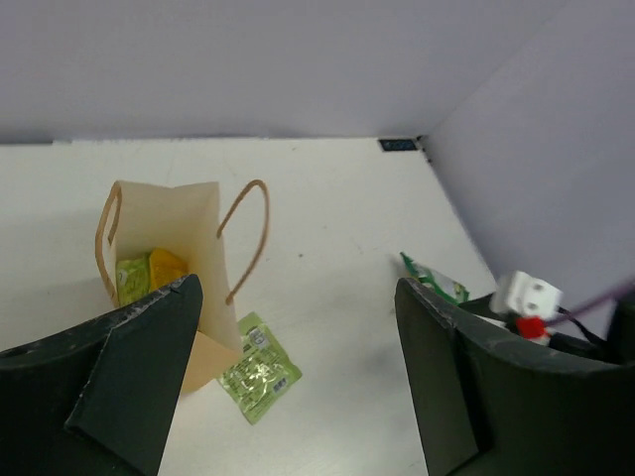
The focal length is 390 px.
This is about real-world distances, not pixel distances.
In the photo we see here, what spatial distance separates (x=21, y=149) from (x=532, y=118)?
809mm

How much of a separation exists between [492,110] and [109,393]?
33.21 inches

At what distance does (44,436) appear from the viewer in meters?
0.067

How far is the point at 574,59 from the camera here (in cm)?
64.0

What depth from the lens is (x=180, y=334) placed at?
5.08 inches

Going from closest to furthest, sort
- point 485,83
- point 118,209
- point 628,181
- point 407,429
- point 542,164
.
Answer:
point 118,209 < point 407,429 < point 628,181 < point 542,164 < point 485,83

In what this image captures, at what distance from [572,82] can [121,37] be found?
688mm

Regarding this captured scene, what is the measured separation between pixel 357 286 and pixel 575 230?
1.348 feet

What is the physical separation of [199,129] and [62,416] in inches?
22.79

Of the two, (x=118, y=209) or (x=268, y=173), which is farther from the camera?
(x=268, y=173)

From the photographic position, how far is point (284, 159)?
666 mm

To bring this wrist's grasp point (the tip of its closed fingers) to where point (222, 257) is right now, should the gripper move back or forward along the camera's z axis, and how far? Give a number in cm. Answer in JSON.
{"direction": "forward", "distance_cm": 15.5}

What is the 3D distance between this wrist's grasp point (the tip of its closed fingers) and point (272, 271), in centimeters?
41.4

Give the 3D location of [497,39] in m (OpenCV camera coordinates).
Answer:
(0.322, -0.347, 0.660)

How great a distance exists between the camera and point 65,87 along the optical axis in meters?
0.450

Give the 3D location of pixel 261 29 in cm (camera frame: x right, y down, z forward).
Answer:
(-5.9, -26.1, 47.4)

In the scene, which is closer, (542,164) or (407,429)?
(407,429)

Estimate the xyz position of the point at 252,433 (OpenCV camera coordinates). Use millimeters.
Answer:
(-67, 224, 451)

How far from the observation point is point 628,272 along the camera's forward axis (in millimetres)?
630

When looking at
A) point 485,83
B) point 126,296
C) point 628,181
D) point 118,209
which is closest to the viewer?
point 118,209

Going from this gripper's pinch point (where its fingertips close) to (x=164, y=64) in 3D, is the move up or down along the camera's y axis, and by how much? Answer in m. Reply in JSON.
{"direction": "up", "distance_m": 0.232}

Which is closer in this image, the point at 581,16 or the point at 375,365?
the point at 375,365

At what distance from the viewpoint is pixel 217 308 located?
0.974 feet

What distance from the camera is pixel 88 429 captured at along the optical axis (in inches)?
3.08

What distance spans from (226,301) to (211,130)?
1.307 ft

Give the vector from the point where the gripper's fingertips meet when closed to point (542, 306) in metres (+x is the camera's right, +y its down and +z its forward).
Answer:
(0.210, 0.041, 0.191)

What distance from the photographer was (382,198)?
28.66 inches
